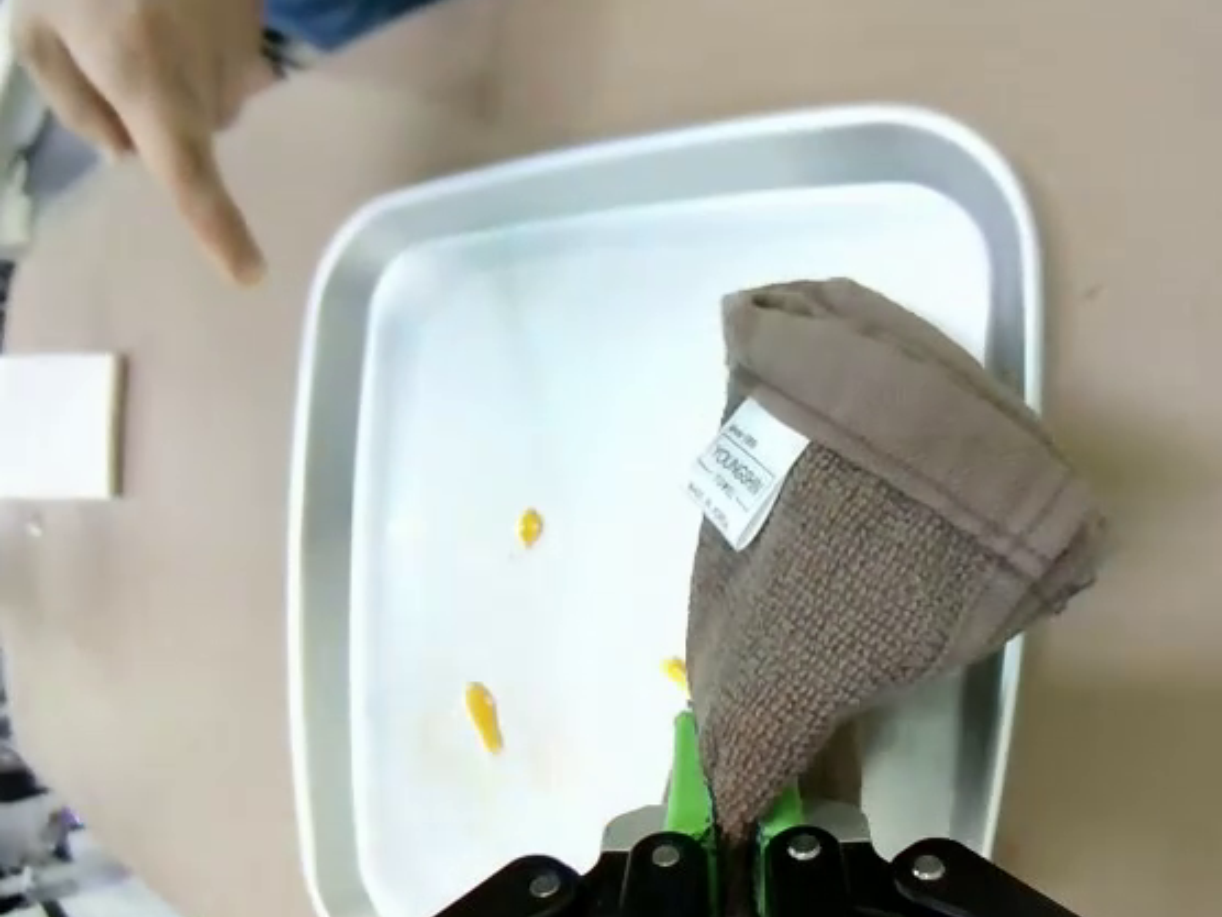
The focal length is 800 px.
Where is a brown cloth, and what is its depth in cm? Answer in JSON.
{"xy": [930, 526], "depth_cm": 11.1}
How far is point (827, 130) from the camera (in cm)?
21.1
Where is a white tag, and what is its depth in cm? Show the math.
Location: (739, 473)
Endpoints: (710, 520), (779, 423)
Size in the image = sqrt((779 - 710)^2 + (520 - 423)^2) = 119 px
Actual size: about 1.9 cm
Depth = focal length * actual size / size in the image = 800 * 1.9 / 119 = 12.8 cm
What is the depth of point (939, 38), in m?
0.215
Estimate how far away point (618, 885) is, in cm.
9.7
